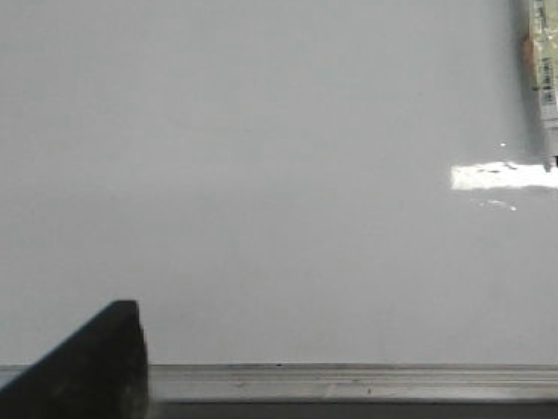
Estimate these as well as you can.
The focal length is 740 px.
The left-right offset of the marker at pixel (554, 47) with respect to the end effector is 10.0 centimetres to the right.
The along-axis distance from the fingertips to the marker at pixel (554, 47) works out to 26.7 centimetres.
